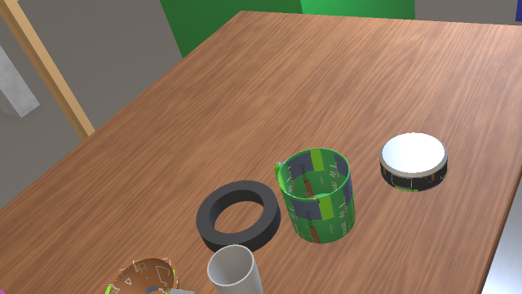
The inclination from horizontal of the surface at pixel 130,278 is 68°.
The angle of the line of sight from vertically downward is 51°.
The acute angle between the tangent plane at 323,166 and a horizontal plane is 89°.
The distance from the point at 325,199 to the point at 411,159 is 148 mm.
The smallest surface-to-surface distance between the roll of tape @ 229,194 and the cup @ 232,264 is 35 mm.
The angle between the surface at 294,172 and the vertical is 1°.
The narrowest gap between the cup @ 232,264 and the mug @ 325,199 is 74 mm.
